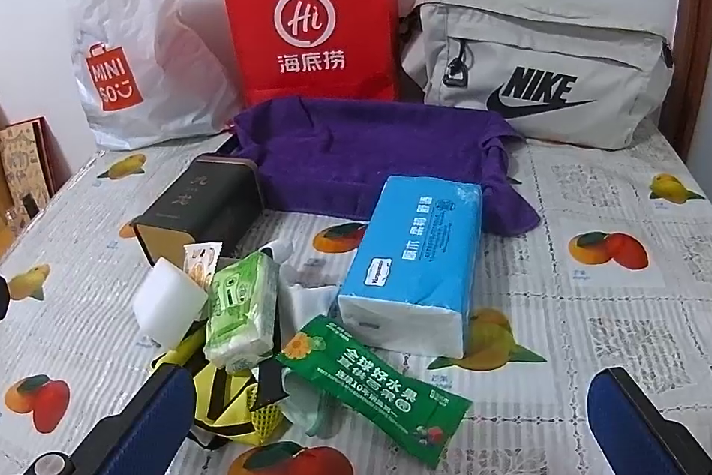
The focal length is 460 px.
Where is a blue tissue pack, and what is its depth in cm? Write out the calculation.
Location: (405, 293)
Edge pixels: (355, 256), (473, 272)
Span in the image = √((473 − 355)² + (272 − 256)²) = 119 px
True span ≈ 8.8 cm
Depth = focal length × true span / span in the image = 460 × 8.8 / 119 = 34.0 cm
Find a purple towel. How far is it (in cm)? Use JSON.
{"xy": [322, 154], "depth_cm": 57.4}
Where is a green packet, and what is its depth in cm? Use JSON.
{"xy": [418, 414], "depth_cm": 29.0}
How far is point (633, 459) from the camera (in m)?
0.08
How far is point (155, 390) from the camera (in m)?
0.09
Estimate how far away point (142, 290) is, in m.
0.33
